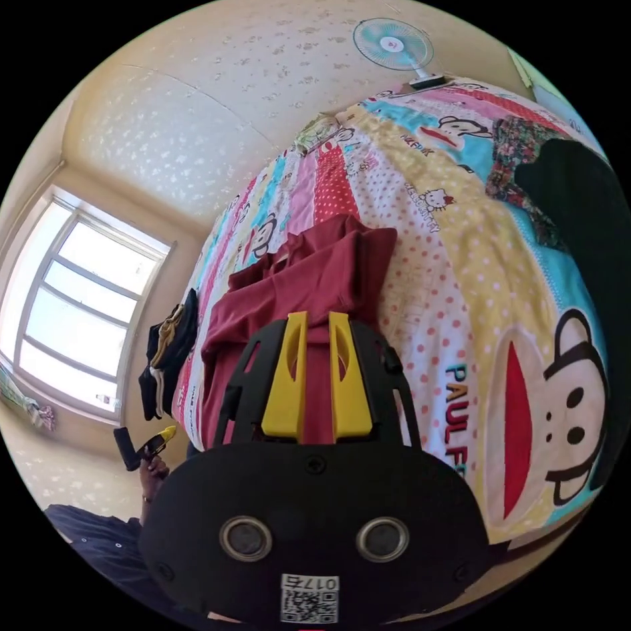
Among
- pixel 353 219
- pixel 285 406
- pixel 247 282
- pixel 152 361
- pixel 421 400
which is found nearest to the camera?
pixel 285 406

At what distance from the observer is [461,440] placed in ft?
0.370

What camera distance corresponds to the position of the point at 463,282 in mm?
166

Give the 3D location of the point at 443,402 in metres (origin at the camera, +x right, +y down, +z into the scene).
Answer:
(0.120, 0.080, 0.139)

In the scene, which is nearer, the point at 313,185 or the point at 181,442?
the point at 313,185

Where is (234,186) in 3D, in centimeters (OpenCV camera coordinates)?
(-69.2, -110.2, 130.2)

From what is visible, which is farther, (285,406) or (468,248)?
(468,248)

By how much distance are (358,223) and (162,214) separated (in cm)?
229.6

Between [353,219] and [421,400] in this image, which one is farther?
[353,219]

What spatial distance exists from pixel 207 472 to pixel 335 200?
465mm

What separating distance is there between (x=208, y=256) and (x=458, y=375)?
1413mm

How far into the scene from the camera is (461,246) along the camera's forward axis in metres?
0.177

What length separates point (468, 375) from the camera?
0.134 m

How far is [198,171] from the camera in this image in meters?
1.104

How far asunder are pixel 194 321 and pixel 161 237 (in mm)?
1529

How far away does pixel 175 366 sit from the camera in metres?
0.704

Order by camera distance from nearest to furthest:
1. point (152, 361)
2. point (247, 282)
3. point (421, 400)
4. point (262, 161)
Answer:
point (421, 400) → point (247, 282) → point (152, 361) → point (262, 161)

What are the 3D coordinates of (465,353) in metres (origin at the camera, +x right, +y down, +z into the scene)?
(0.144, 0.035, 0.143)

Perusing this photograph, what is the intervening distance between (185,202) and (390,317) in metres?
2.103

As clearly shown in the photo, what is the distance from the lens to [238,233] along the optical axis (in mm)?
808

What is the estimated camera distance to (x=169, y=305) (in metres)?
1.492

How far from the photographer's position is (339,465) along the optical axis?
0.140 ft

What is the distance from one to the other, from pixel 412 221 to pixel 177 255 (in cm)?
216.1
